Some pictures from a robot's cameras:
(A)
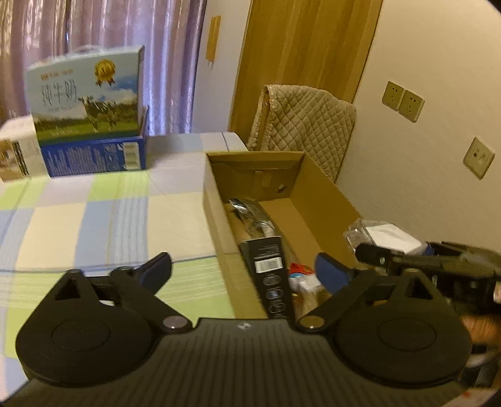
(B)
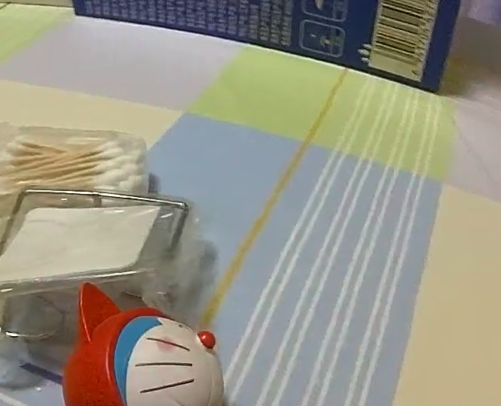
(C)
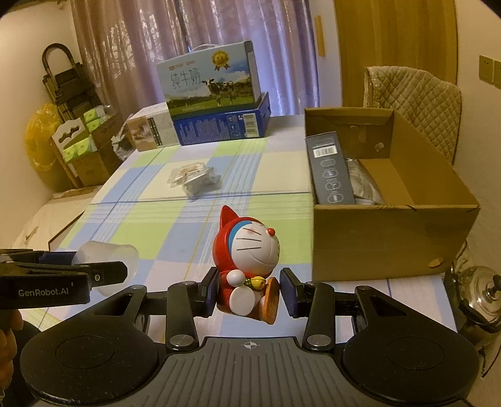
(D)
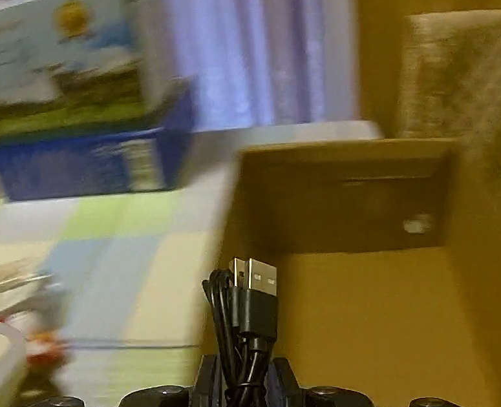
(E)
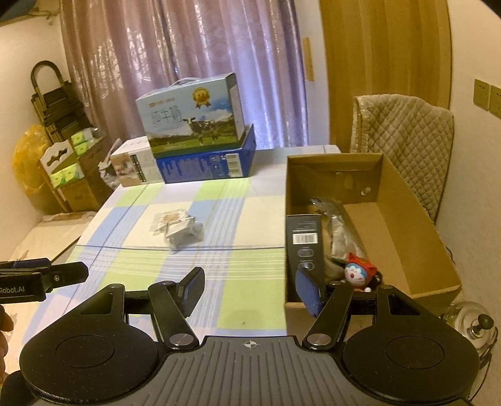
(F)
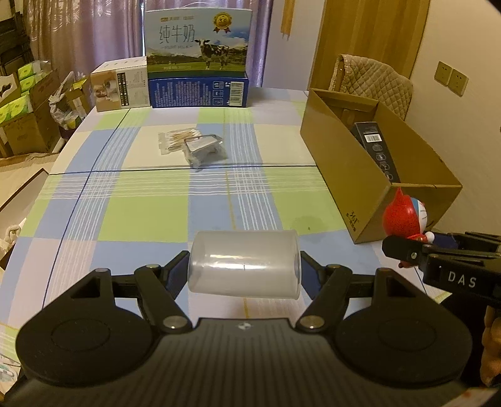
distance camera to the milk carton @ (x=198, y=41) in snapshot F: 49cm
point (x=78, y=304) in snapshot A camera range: 6cm
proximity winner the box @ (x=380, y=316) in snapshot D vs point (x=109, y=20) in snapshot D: The box @ (x=380, y=316) in snapshot D
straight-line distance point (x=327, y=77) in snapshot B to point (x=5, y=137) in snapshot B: 20cm
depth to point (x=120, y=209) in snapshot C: 53cm
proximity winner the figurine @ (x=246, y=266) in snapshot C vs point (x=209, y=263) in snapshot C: The figurine @ (x=246, y=266) in snapshot C
